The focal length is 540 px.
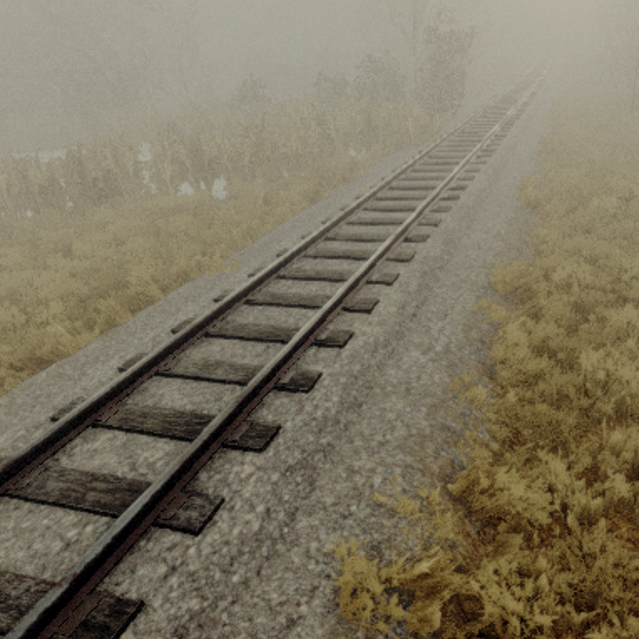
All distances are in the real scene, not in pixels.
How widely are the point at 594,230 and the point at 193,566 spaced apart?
10310 mm

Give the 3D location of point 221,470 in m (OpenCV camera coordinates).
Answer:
(-0.86, 1.38, 4.82)

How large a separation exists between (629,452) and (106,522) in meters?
4.74

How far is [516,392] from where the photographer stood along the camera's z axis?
5.93 meters

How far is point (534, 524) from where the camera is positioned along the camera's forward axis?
4.16 metres

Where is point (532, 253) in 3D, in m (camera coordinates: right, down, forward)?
(4.18, -1.26, 10.25)

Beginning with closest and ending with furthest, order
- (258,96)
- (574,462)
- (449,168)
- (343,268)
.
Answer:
(574,462)
(343,268)
(449,168)
(258,96)

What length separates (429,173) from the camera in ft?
51.1

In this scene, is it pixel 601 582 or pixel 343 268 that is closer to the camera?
pixel 601 582

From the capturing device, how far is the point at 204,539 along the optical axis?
408cm

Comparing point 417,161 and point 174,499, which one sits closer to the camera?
point 174,499

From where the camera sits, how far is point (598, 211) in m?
11.6

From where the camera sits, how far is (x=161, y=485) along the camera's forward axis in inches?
173

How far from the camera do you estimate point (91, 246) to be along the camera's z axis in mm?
12683

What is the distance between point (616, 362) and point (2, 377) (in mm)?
8410

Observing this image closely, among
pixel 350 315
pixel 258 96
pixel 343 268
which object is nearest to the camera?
pixel 350 315

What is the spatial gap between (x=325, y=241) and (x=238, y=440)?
6278mm

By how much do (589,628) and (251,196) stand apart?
14.2 metres

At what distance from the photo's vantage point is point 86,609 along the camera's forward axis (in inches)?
141

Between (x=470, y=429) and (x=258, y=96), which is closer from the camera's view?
(x=470, y=429)

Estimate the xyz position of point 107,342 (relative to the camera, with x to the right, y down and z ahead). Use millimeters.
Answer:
(-2919, 390, 8107)

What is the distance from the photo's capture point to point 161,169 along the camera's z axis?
17604mm

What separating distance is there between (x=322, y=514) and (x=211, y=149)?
1676cm
